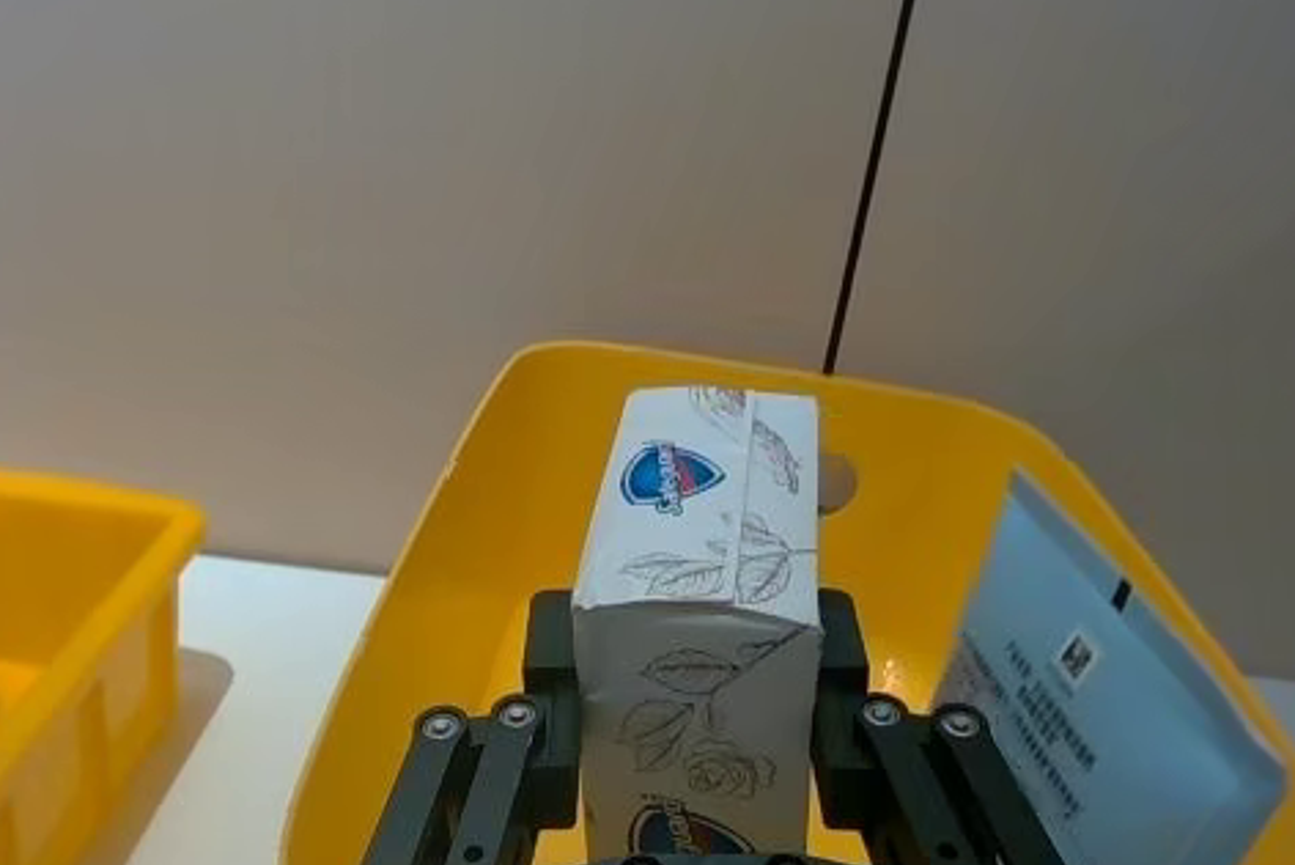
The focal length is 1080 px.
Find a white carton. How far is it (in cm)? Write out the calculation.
Pixel: (698, 561)
Edges: (574, 624), (818, 621)
Size in the image = sqrt((818 - 574)**2 + (624 - 621)**2) = 244 px
True size ~ 3.4 cm
Distance from the camera = focal length * true size / size in the image = 1080 * 3.4 / 244 = 15.0 cm
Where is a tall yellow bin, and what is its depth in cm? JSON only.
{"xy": [426, 597], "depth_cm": 28.3}
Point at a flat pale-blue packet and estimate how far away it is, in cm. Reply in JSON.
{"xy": [1104, 707], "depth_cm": 15.9}
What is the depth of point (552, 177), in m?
0.40
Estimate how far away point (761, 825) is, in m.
0.17
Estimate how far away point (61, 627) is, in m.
0.36
